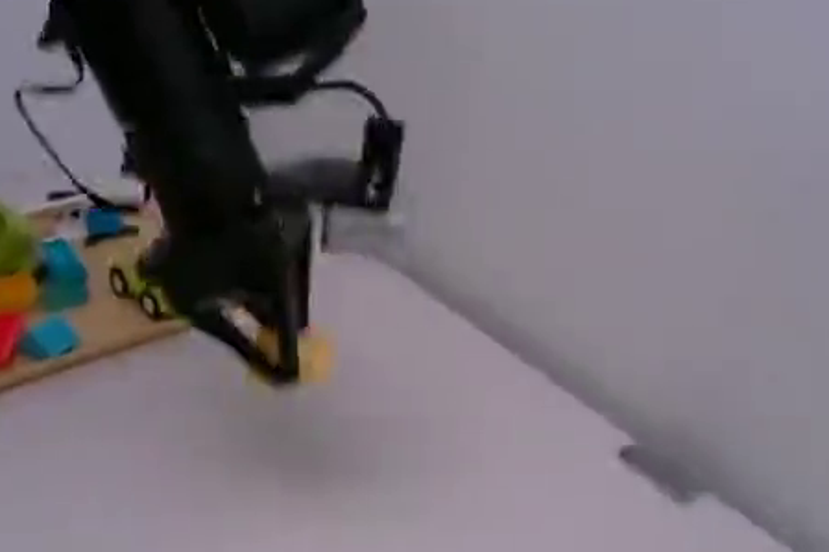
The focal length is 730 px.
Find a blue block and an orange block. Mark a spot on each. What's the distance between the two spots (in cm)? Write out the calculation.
Blue block: pixel (48, 338), depth ≈ 58.4 cm
Orange block: pixel (8, 292), depth ≈ 63.0 cm
Difference in the image plane ≈ 7.0 cm
Depth difference = 63.0 − 58.4 = 4.6 cm
Straight-line distance = √(difference in the image plane² + depth difference²) = √(7.0² + 4.6²) = 8.4 cm
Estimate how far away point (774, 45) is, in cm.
44.5
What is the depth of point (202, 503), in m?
0.494
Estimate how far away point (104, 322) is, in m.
0.645
